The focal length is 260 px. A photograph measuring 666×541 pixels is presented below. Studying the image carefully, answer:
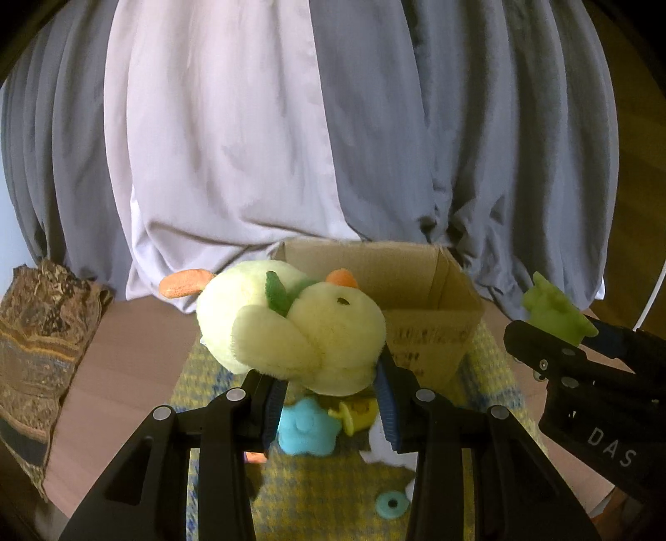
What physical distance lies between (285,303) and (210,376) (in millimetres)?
305

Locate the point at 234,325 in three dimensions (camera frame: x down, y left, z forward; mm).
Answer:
(17, 38, 94)

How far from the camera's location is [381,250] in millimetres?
353

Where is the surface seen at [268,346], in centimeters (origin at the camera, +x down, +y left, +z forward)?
(2.3, 2.3, 8.9)

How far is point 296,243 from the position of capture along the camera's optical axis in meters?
0.354

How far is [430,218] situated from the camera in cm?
46.9

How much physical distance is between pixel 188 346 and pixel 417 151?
510 millimetres

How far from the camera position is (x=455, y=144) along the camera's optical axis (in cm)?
43.5

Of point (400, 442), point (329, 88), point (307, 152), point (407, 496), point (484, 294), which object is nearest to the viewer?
point (400, 442)

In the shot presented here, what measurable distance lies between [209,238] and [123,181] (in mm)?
257

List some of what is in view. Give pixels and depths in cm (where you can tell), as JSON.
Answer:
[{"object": "yellow chick plush", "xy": [300, 333], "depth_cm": 9.8}, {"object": "patterned brown cloth", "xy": [38, 346]}]

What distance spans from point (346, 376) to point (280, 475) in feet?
0.744

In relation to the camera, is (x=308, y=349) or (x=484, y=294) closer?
(x=308, y=349)

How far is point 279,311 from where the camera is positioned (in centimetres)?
11.0

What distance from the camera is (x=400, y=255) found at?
1.165 feet

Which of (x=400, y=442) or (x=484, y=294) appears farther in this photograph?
(x=484, y=294)

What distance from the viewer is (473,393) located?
30.3 cm

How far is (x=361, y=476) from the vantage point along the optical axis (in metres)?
0.224
